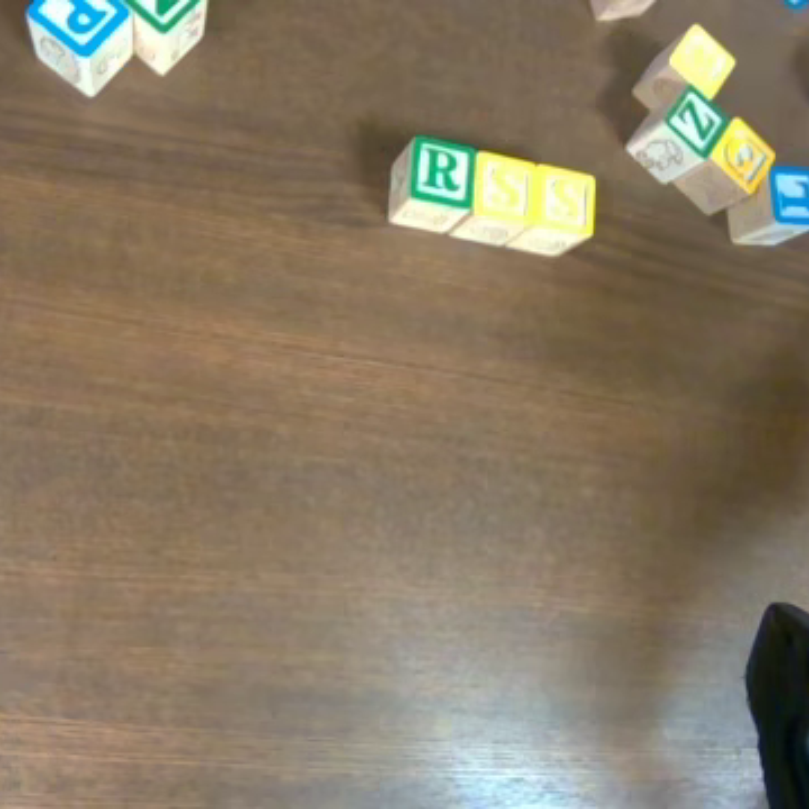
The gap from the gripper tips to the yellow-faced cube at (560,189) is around 295 millimeters.
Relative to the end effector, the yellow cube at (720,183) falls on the right.
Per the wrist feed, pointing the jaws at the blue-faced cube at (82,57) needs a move up.
